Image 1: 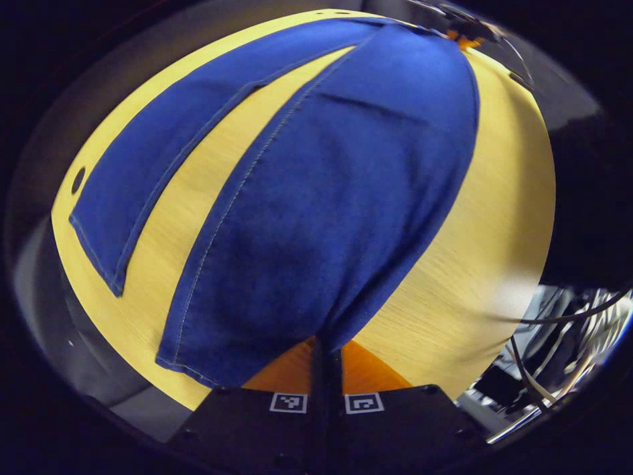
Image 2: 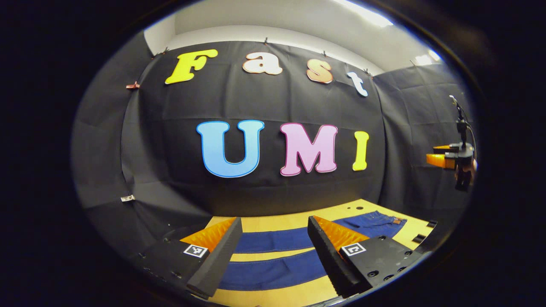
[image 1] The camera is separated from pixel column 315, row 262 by 0.140m.
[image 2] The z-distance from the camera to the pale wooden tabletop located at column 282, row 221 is 0.721m.
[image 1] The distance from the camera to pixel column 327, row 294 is 0.136m.
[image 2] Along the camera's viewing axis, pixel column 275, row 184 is 0.758m out.
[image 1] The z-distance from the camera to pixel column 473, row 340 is 0.129m.
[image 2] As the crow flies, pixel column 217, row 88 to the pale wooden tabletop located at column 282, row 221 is 0.932m.
